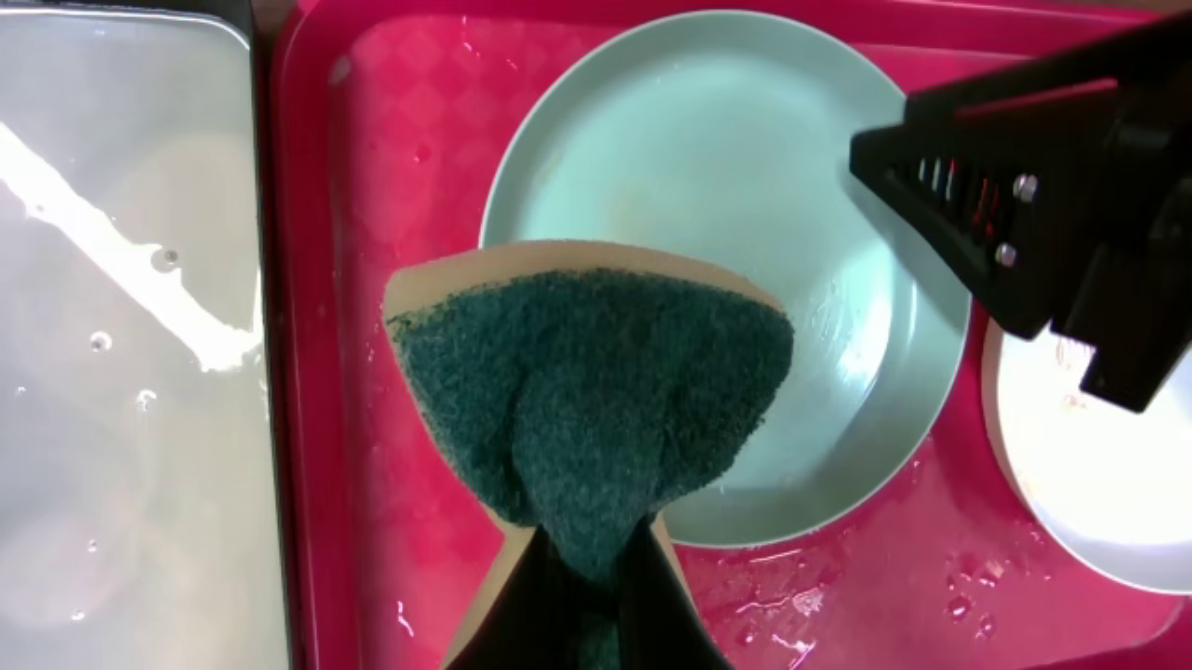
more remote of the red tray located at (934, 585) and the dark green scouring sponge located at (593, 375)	the red tray
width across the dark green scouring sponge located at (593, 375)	3.8 cm
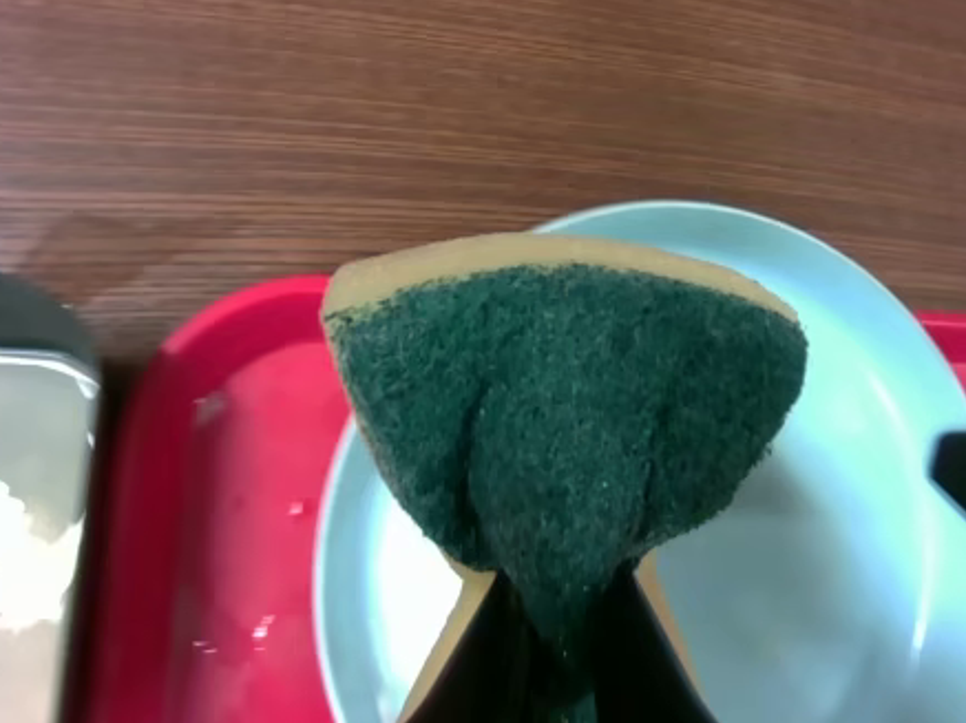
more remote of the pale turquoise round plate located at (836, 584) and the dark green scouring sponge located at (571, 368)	the pale turquoise round plate
